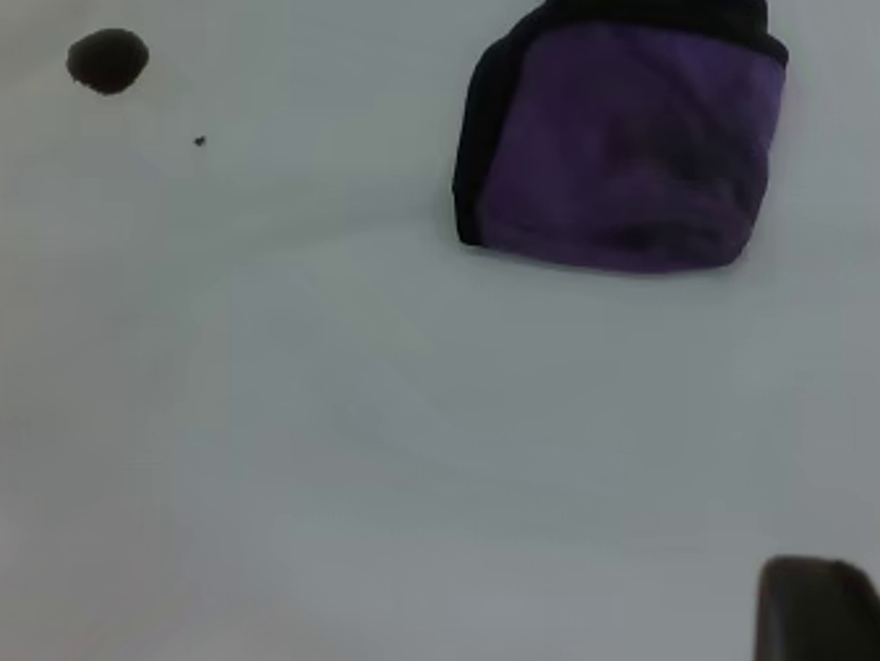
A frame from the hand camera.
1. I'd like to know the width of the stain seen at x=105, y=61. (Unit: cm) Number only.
3.1
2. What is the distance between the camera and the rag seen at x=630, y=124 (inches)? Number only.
22.1
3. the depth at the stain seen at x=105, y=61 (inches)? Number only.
24.1
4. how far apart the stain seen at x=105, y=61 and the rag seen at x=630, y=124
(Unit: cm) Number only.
20.5
